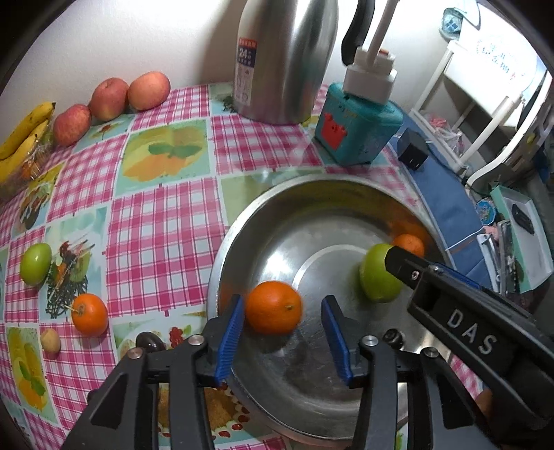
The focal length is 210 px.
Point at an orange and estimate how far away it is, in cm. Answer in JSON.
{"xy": [274, 307], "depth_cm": 12.6}
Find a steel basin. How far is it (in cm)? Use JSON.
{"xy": [242, 239], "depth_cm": 15.4}
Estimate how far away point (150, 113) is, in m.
0.243
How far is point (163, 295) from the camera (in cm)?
15.1
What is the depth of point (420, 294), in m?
0.066
